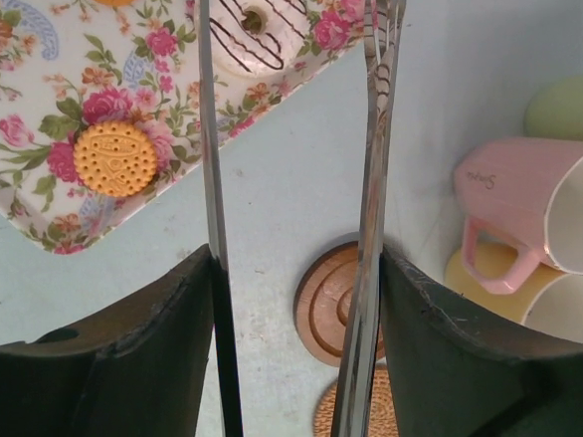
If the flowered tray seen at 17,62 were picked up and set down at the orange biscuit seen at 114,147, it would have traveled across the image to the right.
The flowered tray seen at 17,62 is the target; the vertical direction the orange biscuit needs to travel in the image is up.
